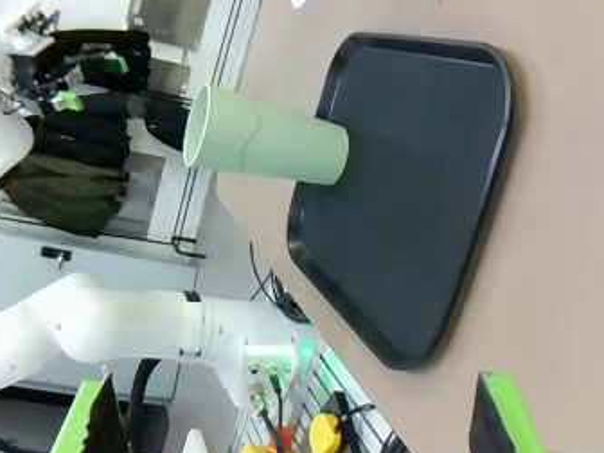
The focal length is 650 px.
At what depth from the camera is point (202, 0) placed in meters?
4.120

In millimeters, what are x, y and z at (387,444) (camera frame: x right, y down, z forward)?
(104, 264, 756)

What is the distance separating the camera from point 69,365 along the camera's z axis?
13.846 feet

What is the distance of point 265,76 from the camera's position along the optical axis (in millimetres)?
993

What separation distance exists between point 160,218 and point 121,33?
1.297m

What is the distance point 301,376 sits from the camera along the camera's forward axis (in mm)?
1002

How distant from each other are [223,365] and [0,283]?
353.8cm

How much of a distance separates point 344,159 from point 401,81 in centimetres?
11.3

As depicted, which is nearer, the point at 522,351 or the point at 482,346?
the point at 522,351

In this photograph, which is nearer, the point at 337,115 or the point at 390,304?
the point at 390,304

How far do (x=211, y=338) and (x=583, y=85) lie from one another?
733 millimetres

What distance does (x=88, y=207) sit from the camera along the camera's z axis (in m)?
3.987

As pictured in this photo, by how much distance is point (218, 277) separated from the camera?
12.912 feet

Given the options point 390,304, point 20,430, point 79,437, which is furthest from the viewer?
point 20,430

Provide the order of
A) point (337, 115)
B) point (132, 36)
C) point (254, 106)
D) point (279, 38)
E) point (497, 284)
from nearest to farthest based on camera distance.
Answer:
point (497, 284)
point (254, 106)
point (337, 115)
point (279, 38)
point (132, 36)

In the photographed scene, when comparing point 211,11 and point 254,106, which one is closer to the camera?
point 254,106

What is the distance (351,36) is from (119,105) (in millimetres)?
3464

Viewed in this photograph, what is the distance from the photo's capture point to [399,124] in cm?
58.8

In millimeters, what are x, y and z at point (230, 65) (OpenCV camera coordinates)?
(-476, -1085, 4291)

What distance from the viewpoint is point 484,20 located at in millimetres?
490

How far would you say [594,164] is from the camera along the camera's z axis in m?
0.368

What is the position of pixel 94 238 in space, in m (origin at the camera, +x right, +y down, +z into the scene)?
(-1.387, 0.082, 4.211)

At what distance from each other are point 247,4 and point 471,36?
3971 mm
